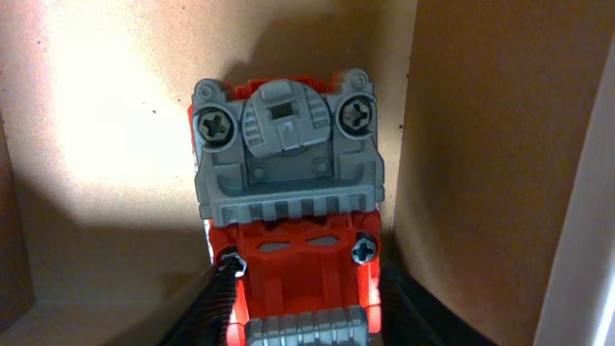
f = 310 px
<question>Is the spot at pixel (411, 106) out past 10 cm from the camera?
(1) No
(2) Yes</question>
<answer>(2)</answer>
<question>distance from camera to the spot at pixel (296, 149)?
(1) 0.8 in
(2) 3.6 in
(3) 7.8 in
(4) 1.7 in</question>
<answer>(2)</answer>
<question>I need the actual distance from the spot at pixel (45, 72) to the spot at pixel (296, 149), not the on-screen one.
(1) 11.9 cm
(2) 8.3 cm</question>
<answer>(1)</answer>
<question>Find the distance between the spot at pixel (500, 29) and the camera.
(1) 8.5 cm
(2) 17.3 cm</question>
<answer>(1)</answer>
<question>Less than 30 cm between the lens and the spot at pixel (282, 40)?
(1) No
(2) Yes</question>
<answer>(2)</answer>
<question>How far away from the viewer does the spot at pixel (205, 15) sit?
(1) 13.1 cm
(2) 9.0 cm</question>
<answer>(1)</answer>
